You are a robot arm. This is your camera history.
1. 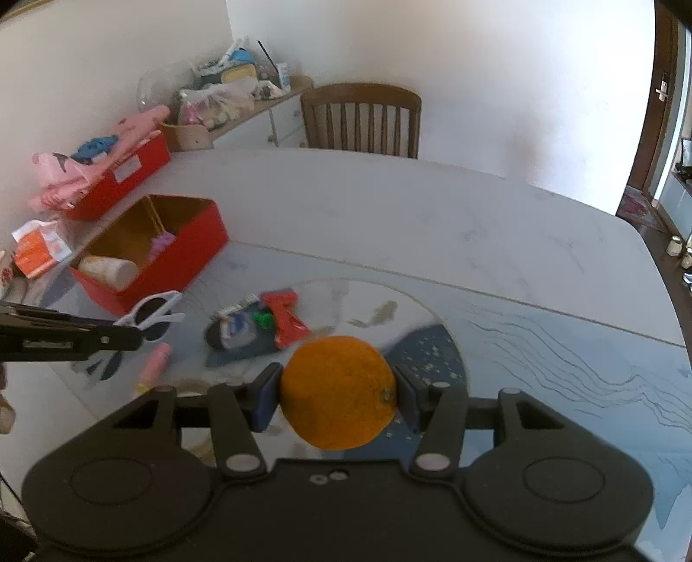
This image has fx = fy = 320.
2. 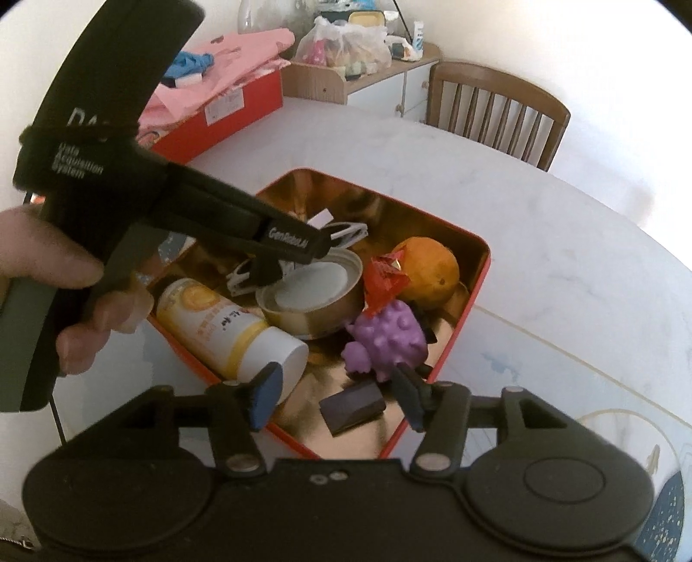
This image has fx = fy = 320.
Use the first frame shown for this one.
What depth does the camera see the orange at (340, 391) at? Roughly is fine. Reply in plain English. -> The z-distance from the camera to the orange at (340, 391) is 11 cm.
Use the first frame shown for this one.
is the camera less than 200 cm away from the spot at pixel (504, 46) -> yes
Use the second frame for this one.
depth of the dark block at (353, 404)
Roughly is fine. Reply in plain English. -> From the lens, the dark block at (353, 404) is about 19 cm away.
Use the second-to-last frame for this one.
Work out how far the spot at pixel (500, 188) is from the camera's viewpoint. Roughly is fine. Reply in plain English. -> The image puts the spot at pixel (500, 188) at a depth of 47 cm.
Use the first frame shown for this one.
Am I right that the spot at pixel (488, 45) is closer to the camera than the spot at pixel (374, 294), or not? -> no
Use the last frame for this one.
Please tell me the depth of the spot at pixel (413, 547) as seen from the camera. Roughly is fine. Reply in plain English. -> The estimated depth of the spot at pixel (413, 547) from the camera is 4 cm.
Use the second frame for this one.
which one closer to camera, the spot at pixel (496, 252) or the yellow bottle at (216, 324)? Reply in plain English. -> Out of the spot at pixel (496, 252) and the yellow bottle at (216, 324), closest to the camera is the yellow bottle at (216, 324).
